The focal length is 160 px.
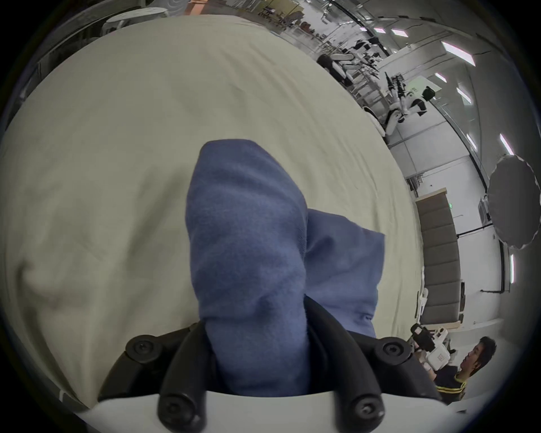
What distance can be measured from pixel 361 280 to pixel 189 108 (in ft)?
1.059

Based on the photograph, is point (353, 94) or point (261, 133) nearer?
point (261, 133)

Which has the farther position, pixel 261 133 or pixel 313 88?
pixel 313 88

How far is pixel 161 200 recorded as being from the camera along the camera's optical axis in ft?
0.390

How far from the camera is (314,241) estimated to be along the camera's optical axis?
0.171 meters

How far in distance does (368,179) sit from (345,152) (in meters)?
0.083

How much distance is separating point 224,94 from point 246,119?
6.5 cm

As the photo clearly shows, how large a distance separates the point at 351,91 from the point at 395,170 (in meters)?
4.762

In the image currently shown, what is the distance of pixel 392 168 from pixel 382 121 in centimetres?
246.2

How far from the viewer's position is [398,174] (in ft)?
1.790

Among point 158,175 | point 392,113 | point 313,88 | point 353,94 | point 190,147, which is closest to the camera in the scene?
point 158,175

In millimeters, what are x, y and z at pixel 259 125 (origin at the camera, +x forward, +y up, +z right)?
(199, 129, -16)

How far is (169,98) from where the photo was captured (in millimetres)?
144

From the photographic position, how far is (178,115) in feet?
0.478

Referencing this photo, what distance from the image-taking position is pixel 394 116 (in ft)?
5.622

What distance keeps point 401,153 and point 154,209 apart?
13.028 ft

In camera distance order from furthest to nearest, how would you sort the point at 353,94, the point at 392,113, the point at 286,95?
the point at 353,94 → the point at 392,113 → the point at 286,95

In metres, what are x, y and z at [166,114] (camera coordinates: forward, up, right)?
(0.138, 0.123, -0.124)

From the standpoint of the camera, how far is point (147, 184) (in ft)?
0.378

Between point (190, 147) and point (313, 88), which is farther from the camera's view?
point (313, 88)

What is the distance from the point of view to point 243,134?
0.182 meters

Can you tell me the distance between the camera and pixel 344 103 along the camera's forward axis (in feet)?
1.630

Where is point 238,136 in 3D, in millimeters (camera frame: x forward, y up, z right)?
(177, 99, -40)
